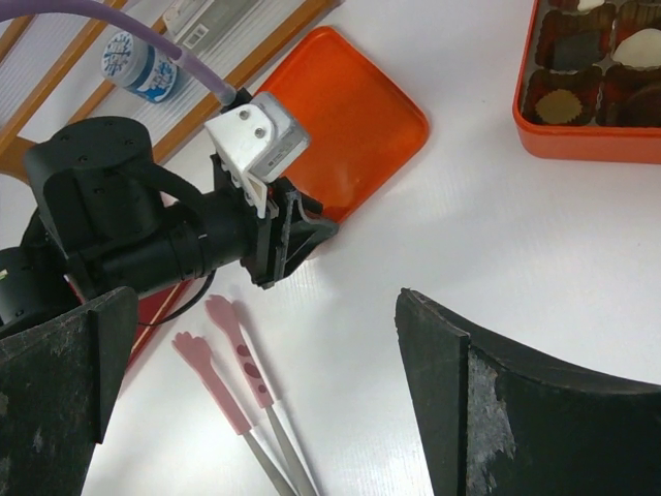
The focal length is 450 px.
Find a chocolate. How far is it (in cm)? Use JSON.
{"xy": [576, 52], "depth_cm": 31.1}
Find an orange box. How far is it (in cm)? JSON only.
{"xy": [595, 138], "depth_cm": 28.3}
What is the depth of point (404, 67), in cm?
41.8
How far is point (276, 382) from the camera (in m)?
0.441
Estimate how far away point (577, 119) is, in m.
0.315
